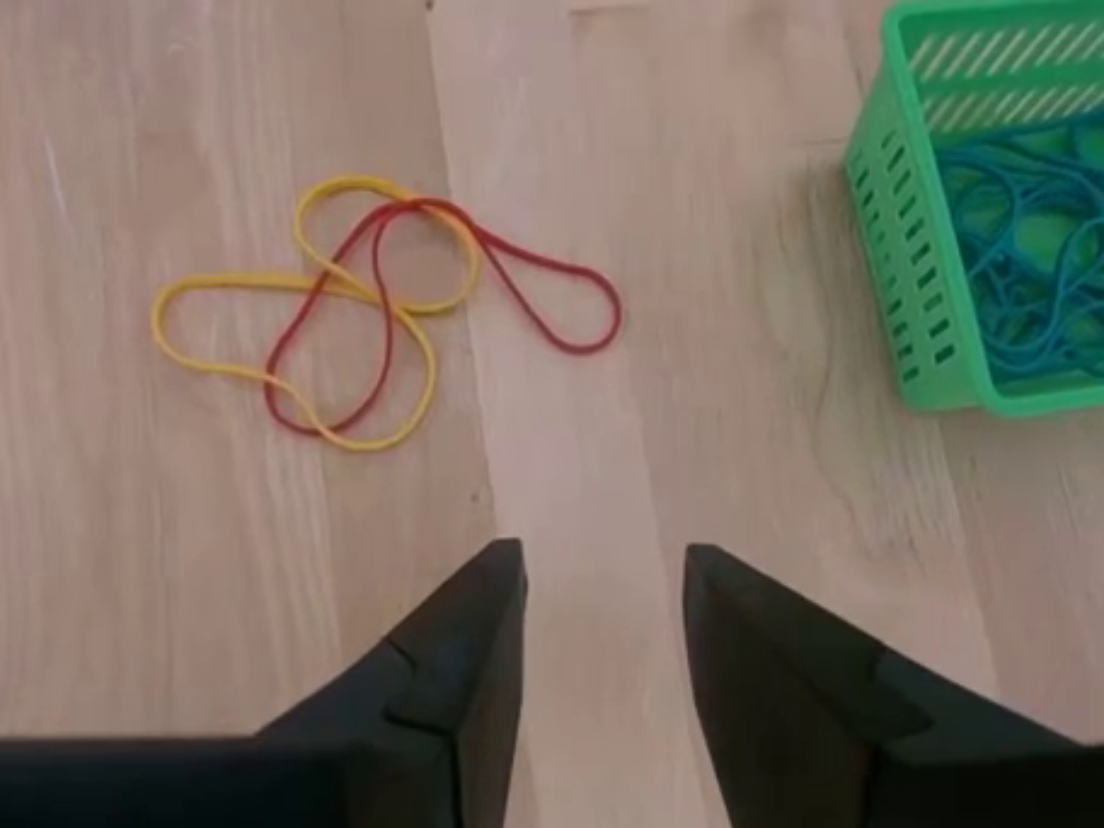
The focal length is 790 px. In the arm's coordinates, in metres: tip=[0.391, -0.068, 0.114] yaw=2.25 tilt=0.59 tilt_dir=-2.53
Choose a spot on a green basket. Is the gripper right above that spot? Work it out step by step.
Green basket: at (993, 64)
Going straight down, the gripper lands at: (556, 597)
Offset right in the picture ≈ 0.126 m
Offset up in the picture ≈ 0.150 m
Picture right, in the arm's axes = (cos(yaw), sin(yaw)) = (cos(2.25), sin(2.25)) = (-0.628, 0.778)
Picture up, in the arm's axes = (-sin(yaw), cos(yaw)) = (-0.778, -0.628)
Move = offset right × picture right + offset up × picture up = 0.126 × (-0.628, 0.778) + 0.150 × (-0.778, -0.628) = (-0.196, 0.004) m
Goal = tip + move = (0.391, -0.068) + (-0.196, 0.004) = (0.195, -0.064) m
Length of the move = √((-0.196)² + 0.004²) = 0.196 m
Lined up (within 0.02 m)? 0.196 ≥ 0.02, so no
